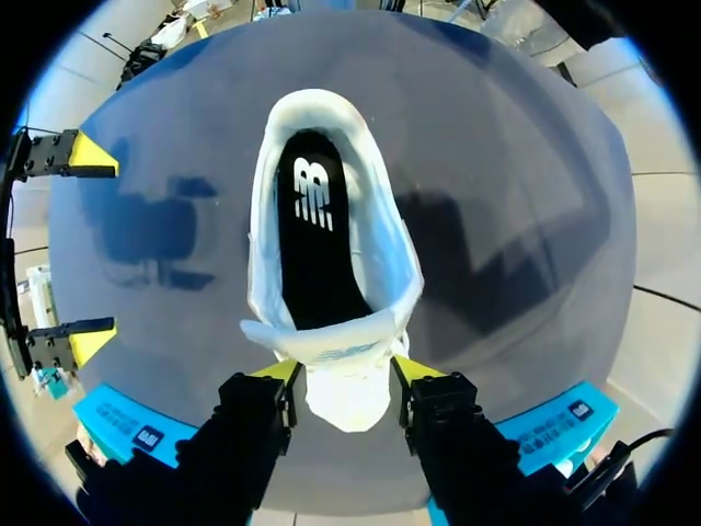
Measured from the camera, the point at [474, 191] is 8.3 inches away.
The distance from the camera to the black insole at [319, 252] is 7.1 inches.
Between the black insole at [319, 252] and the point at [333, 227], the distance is 0.9 inches.
